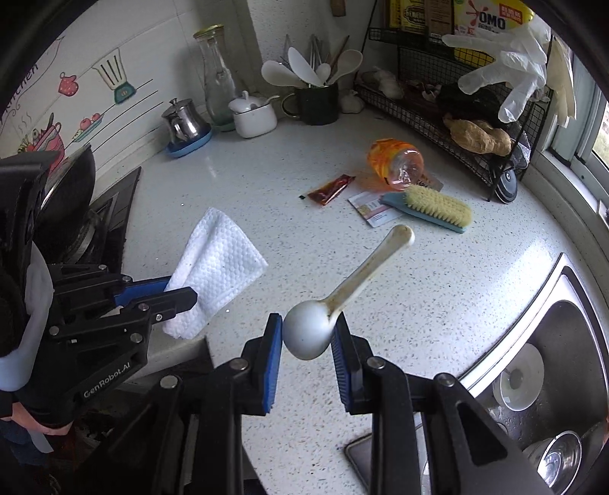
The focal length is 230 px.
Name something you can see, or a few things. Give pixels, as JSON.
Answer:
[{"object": "wire rack", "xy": [449, 64]}, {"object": "sticker", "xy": [26, 83]}, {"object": "box", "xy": [491, 16]}]

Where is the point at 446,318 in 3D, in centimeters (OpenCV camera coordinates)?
(14.2, 6.0, 20.0)

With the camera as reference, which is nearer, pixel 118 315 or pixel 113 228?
pixel 118 315

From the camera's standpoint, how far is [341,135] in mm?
390

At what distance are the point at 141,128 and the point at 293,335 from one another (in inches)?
26.47

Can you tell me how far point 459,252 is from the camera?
0.771 ft

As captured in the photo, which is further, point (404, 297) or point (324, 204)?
point (324, 204)

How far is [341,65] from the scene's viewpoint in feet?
1.155

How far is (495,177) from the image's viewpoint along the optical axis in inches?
9.63

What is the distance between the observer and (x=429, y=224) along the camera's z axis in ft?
0.855

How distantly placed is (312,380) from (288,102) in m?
0.490

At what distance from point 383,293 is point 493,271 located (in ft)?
0.492

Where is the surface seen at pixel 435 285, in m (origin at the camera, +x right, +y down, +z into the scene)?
(0.138, 0.027, 0.221)

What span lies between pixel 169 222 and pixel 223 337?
22.3 cm

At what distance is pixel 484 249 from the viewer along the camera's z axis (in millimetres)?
231

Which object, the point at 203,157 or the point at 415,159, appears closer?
the point at 415,159

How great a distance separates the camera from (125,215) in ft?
1.184

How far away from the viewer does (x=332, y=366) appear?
0.642ft
